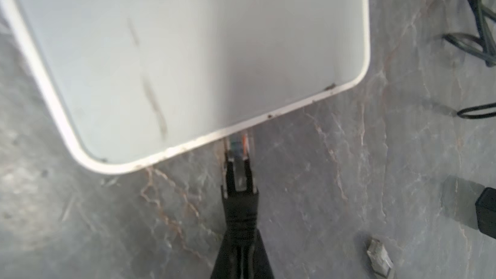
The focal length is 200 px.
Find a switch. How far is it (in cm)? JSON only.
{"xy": [181, 44], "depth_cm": 7.2}
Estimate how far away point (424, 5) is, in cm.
12.5
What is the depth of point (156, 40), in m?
0.07
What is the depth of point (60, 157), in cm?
6.5
